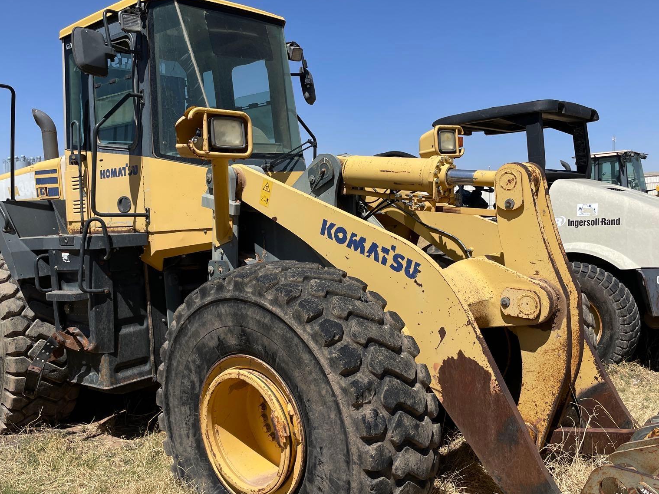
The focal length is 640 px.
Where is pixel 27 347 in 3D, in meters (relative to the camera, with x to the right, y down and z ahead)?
(-2.15, 0.72, 4.59)

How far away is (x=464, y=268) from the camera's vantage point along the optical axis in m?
3.03

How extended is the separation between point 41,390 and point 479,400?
341 centimetres

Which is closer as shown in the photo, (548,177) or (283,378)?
(283,378)

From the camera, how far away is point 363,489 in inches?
97.0

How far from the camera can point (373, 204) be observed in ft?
15.0

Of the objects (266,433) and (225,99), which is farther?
(225,99)

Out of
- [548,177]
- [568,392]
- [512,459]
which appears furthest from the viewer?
[548,177]

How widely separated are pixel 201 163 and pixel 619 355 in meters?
4.46

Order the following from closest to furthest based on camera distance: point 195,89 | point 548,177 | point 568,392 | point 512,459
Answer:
point 512,459, point 568,392, point 195,89, point 548,177

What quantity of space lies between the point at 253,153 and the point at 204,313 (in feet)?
4.86

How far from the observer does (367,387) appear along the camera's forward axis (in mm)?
2509

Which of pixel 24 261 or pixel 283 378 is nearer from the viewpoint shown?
pixel 283 378

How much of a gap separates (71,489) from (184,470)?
0.88 metres

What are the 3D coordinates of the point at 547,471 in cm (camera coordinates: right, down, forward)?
(87, 89, 252)

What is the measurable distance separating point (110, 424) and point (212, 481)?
6.93 ft

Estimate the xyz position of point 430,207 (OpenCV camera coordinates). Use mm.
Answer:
(730, -283, 4597)

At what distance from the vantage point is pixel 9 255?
183 inches

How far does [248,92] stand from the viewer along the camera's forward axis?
14.5ft

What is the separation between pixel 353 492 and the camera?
2495mm

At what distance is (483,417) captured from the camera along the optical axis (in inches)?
102

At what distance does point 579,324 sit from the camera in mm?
3014

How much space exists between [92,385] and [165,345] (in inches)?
49.2
